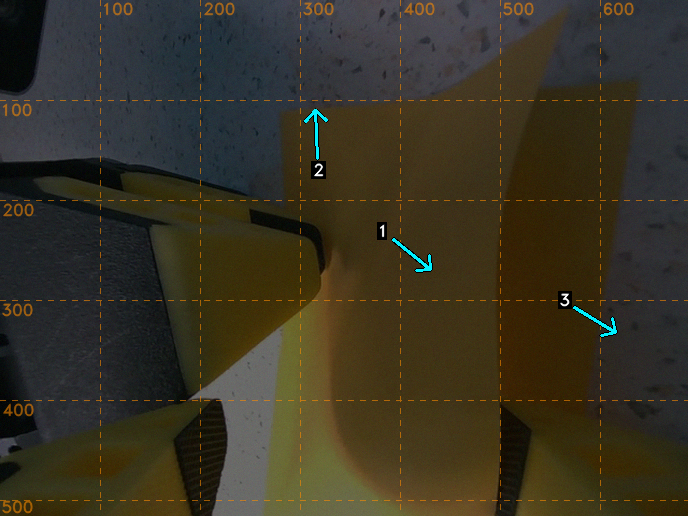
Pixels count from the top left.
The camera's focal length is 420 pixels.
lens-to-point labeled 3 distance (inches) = 3.1
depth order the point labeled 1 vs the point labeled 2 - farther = point labeled 2
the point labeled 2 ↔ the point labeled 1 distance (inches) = 2.3
